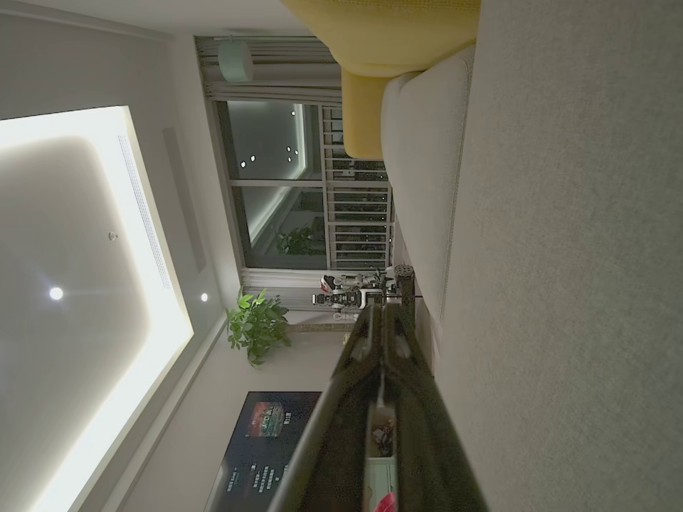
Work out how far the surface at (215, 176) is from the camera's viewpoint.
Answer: About 409.8cm.
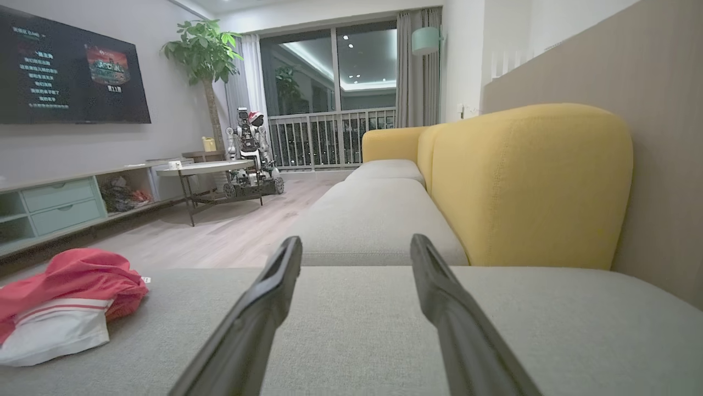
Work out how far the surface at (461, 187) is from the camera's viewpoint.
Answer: About 86.1cm.
